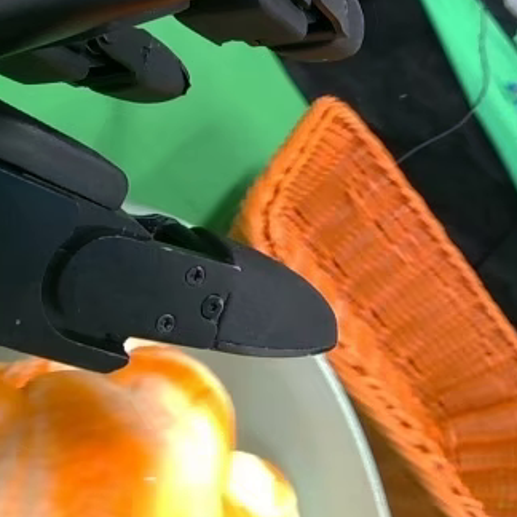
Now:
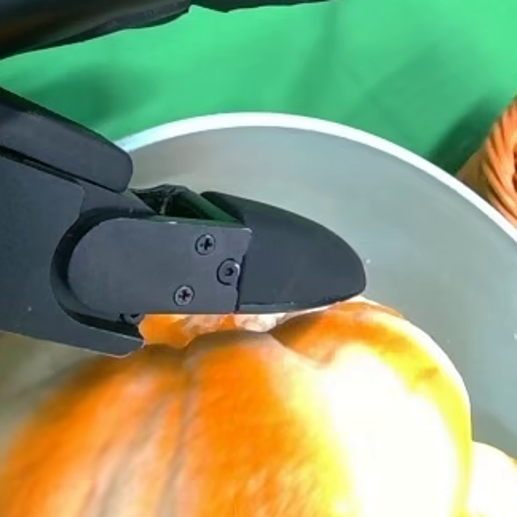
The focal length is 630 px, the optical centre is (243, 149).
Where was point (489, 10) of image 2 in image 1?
[258, 91]
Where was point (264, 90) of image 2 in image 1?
hidden
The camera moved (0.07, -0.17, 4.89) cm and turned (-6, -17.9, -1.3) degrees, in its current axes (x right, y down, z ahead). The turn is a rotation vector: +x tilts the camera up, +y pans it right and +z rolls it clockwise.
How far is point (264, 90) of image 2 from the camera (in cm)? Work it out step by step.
Same point in image 1: hidden, so can't triangulate
Depth ~ 29.4 cm
